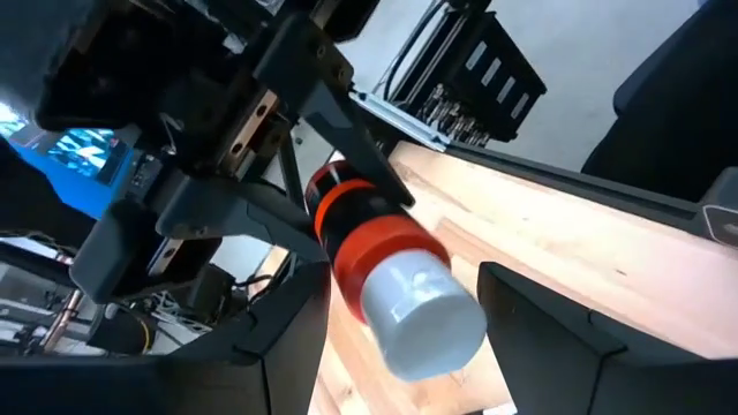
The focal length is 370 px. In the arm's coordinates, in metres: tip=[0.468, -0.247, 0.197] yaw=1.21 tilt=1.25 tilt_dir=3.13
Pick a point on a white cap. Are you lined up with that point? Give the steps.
White cap: pixel (423, 315)
Going straight down, the gripper lands at: (407, 276)
Error right in the image ≈ 0.015 m
Error up in the image ≈ -0.022 m
Image right, in the arm's axes = (cos(yaw), sin(yaw)) = (cos(1.21), sin(1.21)) = (0.353, 0.936)
Image up, in the arm's axes = (-sin(yaw), cos(yaw)) = (-0.936, 0.353)
Move = error right · image right + error up · image up = 0.015 · (0.353, 0.936) + (-0.022) · (-0.936, 0.353) = (0.026, 0.006) m
Goal = tip + move = (0.468, -0.247) + (0.026, 0.006) = (0.494, -0.241) m
Distance to move = √(0.026² + 0.006²) = 0.027 m
Lined up (within 0.02 m)? 0.027 ≥ 0.02, so no
